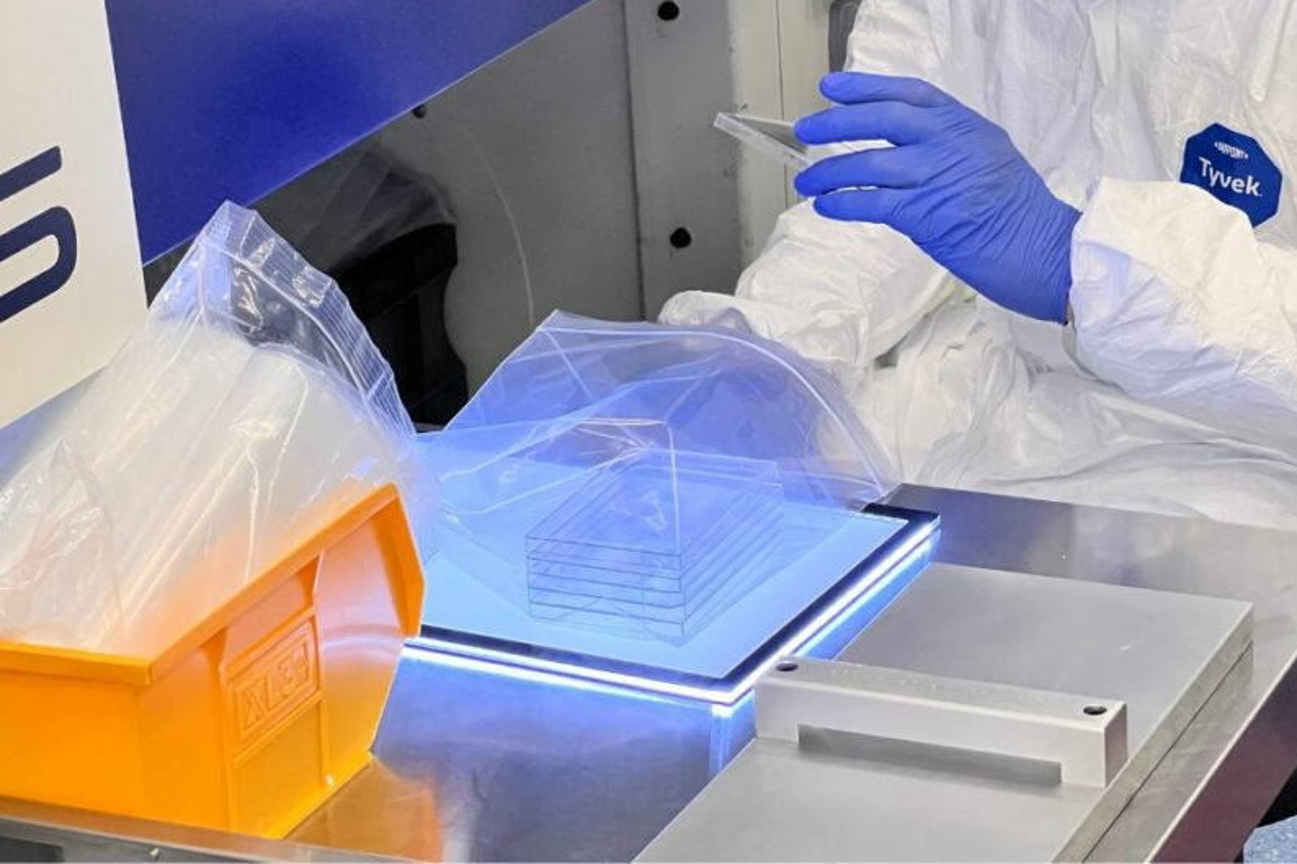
Prompt: Is the metal bracket or the blue oval tyvek badge the larger object?
Response: The metal bracket.

Prompt: The blue nitrile glove — depth?
Response: 1.78 metres.

